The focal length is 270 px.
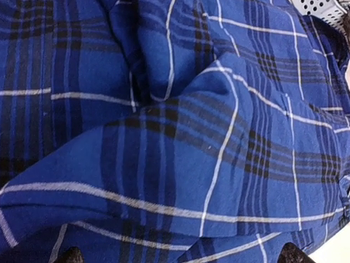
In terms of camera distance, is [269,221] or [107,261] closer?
[107,261]

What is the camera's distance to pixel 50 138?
0.482 feet

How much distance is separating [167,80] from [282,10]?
0.844 feet

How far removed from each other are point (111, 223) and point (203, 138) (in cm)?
7.2

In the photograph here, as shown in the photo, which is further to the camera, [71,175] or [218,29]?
[218,29]

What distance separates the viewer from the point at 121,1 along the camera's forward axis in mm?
185

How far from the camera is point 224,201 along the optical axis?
15.2cm

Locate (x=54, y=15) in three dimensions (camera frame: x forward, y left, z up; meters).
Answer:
(0.173, 0.088, 0.083)

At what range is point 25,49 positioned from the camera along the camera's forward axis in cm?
15.4

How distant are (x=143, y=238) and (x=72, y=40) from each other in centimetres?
13.7

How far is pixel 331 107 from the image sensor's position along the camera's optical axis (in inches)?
13.39

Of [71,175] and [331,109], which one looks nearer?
[71,175]

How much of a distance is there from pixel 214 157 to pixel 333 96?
29.2cm

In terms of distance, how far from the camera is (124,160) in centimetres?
12.1

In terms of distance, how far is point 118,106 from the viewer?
177mm

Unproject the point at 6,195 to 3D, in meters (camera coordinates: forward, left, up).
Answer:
(0.098, 0.071, -0.027)

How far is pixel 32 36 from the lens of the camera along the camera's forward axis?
0.160 meters
